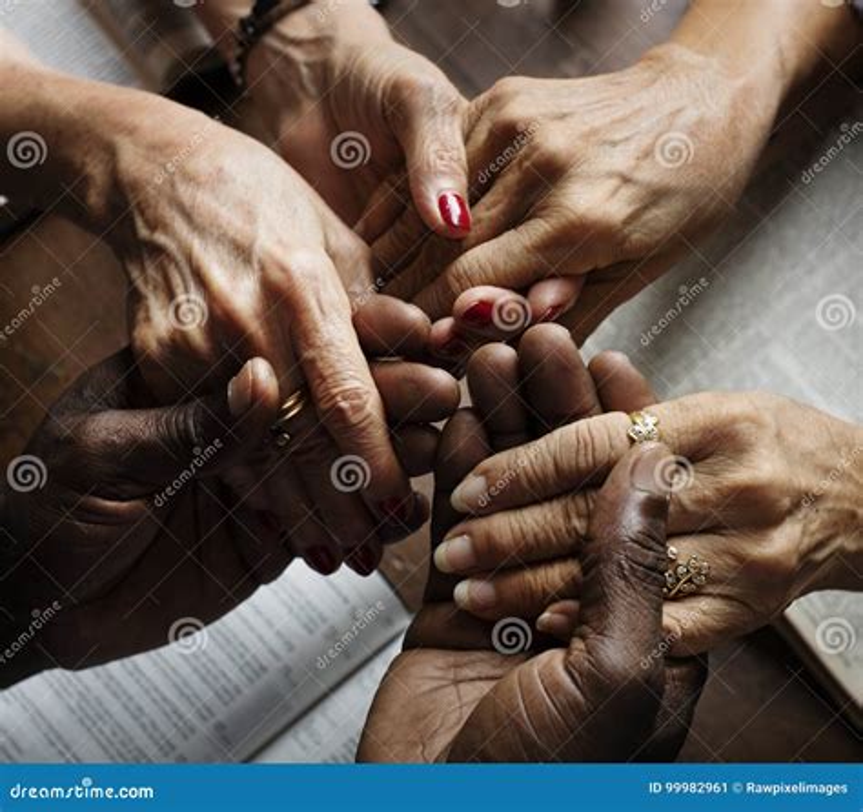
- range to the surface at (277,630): 575 millimeters
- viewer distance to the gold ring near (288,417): 514 millimeters
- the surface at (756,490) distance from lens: 495 millimeters
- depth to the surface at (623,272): 549 millimeters
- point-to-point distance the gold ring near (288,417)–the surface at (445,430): 51 millimeters
